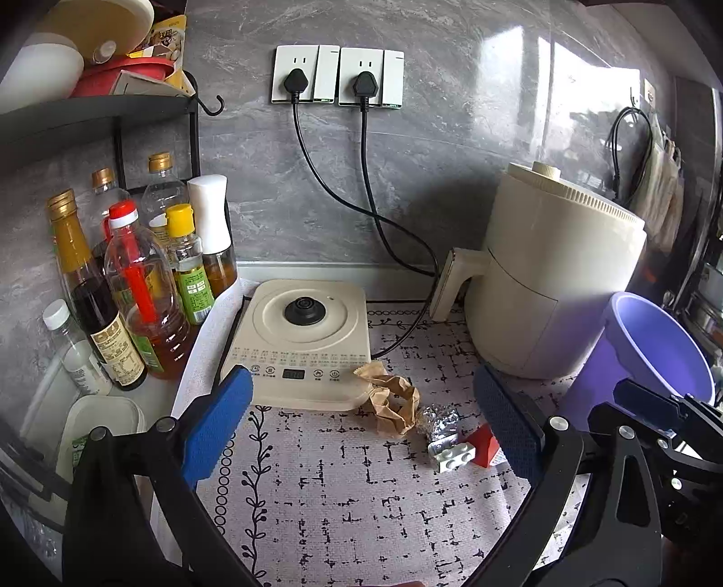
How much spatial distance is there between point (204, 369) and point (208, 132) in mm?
331

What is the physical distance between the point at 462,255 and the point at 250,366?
29.4 cm

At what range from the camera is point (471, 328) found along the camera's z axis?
0.379 m

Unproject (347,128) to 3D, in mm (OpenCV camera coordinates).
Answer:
(-18, -224, 341)

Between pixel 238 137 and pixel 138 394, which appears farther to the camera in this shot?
pixel 238 137

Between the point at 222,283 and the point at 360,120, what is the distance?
0.303 m

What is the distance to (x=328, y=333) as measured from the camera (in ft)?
1.152

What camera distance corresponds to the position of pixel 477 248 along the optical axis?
0.465m

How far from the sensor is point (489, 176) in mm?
393

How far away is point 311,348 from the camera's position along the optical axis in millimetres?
327

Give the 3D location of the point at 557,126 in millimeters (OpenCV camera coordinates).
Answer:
(351, -291, 338)

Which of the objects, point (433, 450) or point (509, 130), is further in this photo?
point (509, 130)

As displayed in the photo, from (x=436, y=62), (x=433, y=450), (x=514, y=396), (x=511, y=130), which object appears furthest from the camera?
(x=511, y=130)

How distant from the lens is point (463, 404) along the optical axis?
0.983ft

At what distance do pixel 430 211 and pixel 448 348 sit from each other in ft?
0.703

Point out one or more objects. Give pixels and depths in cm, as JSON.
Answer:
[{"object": "grey wall", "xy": [452, 149], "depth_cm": 36.8}]

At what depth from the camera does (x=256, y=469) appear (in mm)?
215

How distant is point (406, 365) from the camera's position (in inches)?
13.79
